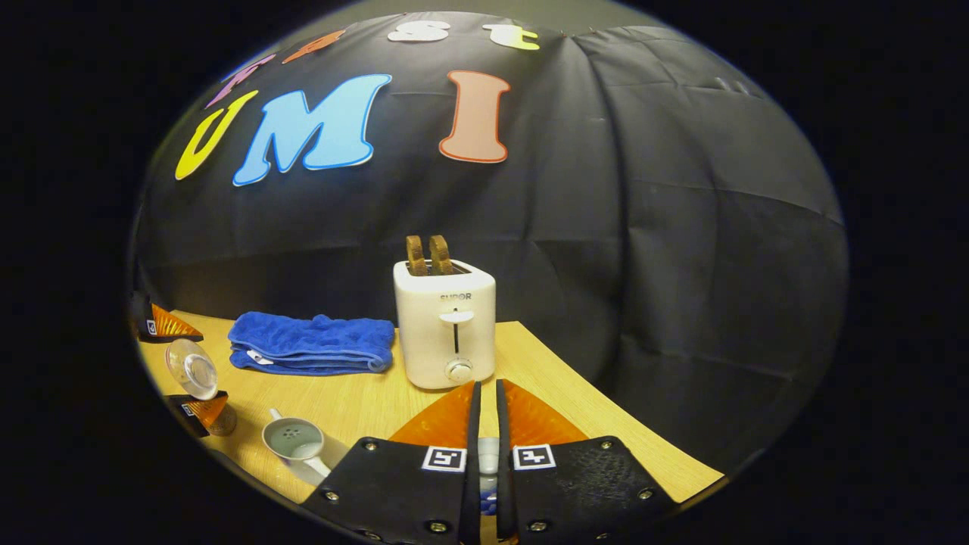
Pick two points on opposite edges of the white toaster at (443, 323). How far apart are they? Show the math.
True span: about 11.6 cm
Edge pixels: (398, 326), (494, 321)
Span in the image = sqrt((494 - 398)^2 + (326 - 321)^2) = 96 px
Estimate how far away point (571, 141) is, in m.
0.469
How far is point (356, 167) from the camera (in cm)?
36.7
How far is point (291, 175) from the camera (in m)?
0.318
